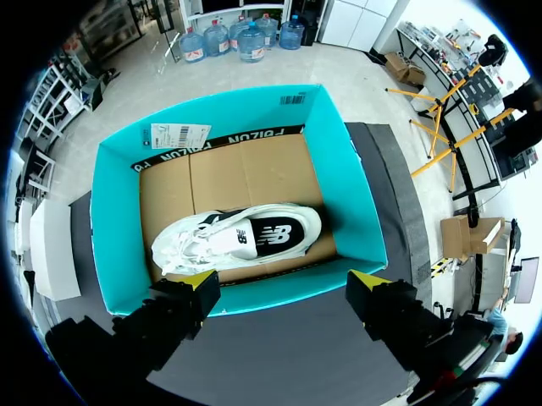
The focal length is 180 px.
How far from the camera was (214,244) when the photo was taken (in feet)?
0.75

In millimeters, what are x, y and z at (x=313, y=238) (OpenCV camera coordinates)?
(40, 41, 233)

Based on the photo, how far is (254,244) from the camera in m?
0.23

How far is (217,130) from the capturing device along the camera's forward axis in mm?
287

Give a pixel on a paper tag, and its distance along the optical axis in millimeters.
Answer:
[179,136], 262 millimeters

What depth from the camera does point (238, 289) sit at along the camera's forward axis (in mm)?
246

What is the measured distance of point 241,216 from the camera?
23.9 centimetres

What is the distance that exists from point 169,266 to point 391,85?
2.73 meters

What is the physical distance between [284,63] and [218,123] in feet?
6.03

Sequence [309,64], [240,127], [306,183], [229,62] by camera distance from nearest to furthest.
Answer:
[240,127] → [306,183] → [229,62] → [309,64]

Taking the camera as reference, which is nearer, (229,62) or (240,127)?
(240,127)

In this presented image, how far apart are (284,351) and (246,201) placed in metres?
0.33

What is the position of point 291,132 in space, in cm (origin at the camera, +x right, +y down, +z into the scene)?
(1.7, -16.4, 36.0)

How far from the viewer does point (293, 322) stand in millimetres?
301

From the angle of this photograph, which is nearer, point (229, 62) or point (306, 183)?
point (306, 183)

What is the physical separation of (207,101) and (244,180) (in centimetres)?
17.0

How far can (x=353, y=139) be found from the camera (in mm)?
399

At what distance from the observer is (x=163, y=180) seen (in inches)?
12.47
